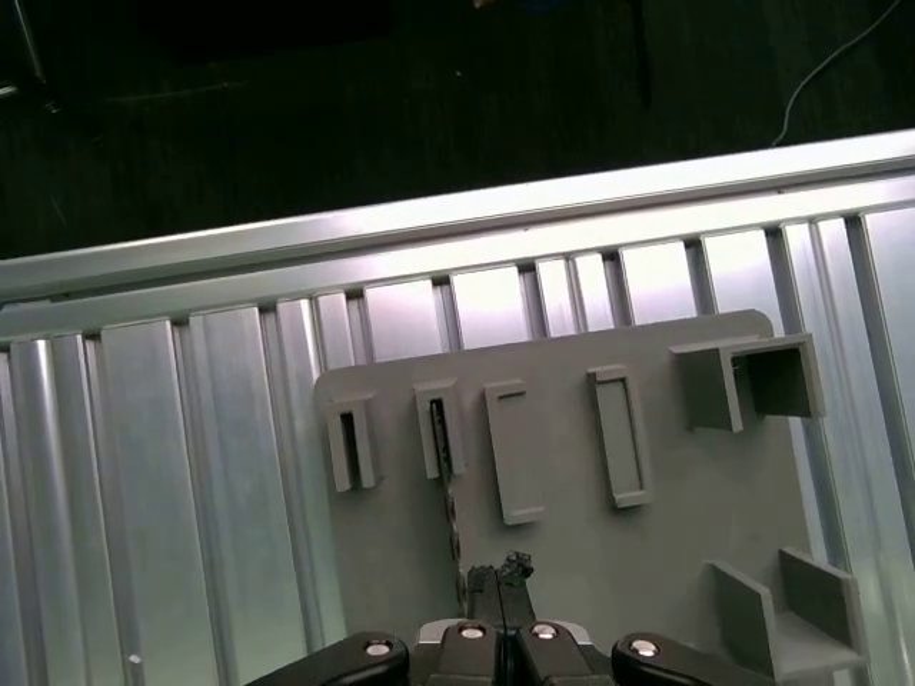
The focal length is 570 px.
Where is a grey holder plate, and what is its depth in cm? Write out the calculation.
Pixel: (659, 522)
Endpoints: (339, 556), (800, 490)
Apparent span = sqrt((800 - 339)^2 + (556 - 490)^2) = 466 px
True span: about 20.6 cm
Depth = focal length * true span / apparent span = 570 * 20.6 / 466 = 25.2 cm
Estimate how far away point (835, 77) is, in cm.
111.4
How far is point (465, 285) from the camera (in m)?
0.258
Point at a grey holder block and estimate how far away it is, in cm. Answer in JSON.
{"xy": [774, 368], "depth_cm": 23.5}
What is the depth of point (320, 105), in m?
1.051
